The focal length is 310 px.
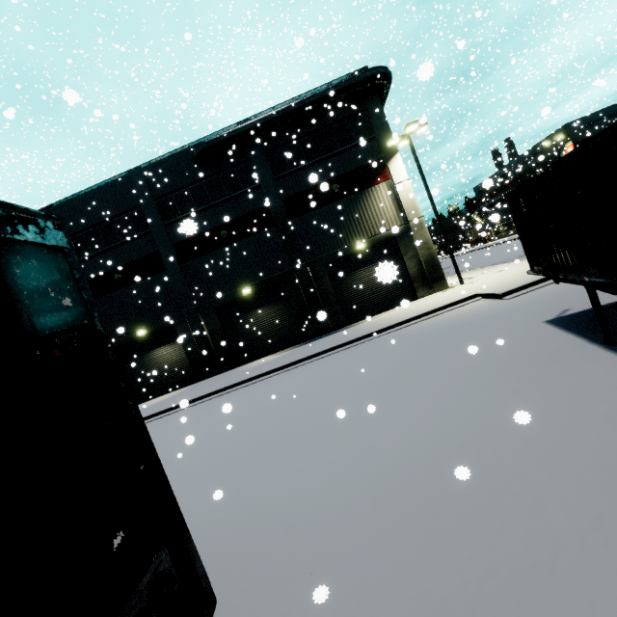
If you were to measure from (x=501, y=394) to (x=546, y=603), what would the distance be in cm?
371

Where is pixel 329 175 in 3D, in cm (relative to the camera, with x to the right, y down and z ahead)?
(135, -863, 2009)

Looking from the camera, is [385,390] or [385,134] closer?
[385,390]

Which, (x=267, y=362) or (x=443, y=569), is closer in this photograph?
(x=443, y=569)

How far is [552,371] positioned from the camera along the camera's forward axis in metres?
5.76

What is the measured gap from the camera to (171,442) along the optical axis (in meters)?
10.7

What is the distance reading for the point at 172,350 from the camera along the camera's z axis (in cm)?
2170

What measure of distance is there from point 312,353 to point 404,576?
1226 centimetres

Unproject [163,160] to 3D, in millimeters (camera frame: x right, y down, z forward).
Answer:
(-9700, -9894, 20625)

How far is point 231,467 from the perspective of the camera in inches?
274

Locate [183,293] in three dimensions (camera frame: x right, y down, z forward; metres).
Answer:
(-8.44, -1.01, 20.84)

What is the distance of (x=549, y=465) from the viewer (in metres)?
3.71

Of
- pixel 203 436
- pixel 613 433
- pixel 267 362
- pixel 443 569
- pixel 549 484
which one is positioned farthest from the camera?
pixel 267 362

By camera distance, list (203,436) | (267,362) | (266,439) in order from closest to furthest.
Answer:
(266,439), (203,436), (267,362)

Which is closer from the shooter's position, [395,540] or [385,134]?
[395,540]

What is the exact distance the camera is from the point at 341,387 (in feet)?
31.3

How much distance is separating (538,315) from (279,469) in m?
8.50

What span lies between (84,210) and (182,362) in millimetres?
12332

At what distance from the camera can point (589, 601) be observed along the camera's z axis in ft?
7.72

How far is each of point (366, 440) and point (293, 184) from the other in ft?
59.1

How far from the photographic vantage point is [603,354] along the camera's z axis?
570cm

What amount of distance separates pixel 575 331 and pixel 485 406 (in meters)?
3.64

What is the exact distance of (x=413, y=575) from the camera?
10.0ft
